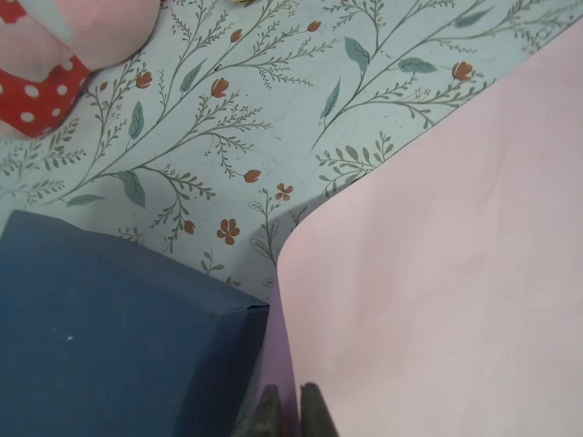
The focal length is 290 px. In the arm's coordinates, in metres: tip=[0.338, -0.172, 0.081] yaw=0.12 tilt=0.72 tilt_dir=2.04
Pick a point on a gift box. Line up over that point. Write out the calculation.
Gift box: pixel (84, 360)
Spot straight below the gripper: (328, 358)
Gap right in the image ≈ -0.092 m
Gap up in the image ≈ 0.007 m
Image right, in the arm's axes = (cos(yaw), sin(yaw)) = (cos(0.12), sin(0.12)) = (0.993, 0.120)
Image up, in the arm's axes = (-sin(yaw), cos(yaw)) = (-0.120, 0.993)
Move = gap right * image right + gap up * image up = -0.092 * (0.993, 0.120) + 0.007 * (-0.120, 0.993) = (-0.092, -0.004) m
Target = tip + move = (0.338, -0.172) + (-0.092, -0.004) = (0.246, -0.176) m
Distance to move = sqrt((-0.092)^2 + (-0.004)^2) = 0.092 m
Lined up already (within 0.02 m)? 0.092 >= 0.02, so no
